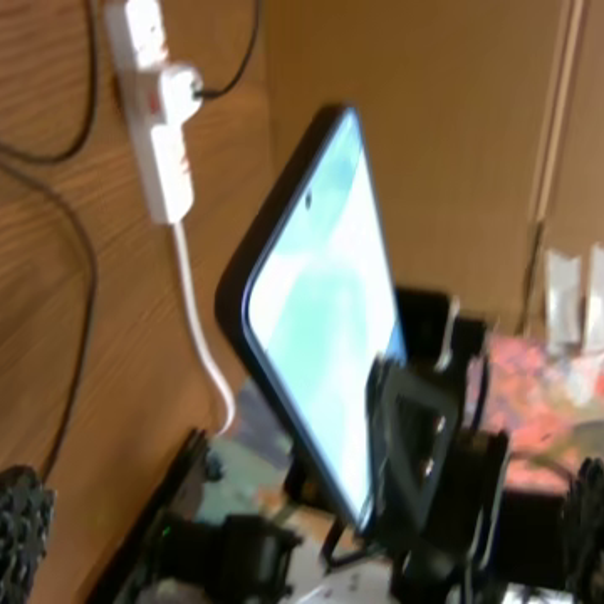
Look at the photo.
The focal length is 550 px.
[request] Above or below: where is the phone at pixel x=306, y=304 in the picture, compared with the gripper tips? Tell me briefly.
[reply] In the picture, the phone at pixel x=306, y=304 is above the gripper tips.
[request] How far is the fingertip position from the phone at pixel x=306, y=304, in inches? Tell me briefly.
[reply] The phone at pixel x=306, y=304 is located 2 inches from the end effector's fingertips.
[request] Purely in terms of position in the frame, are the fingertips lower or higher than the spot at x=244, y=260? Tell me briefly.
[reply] The fingertips are lower in the frame.
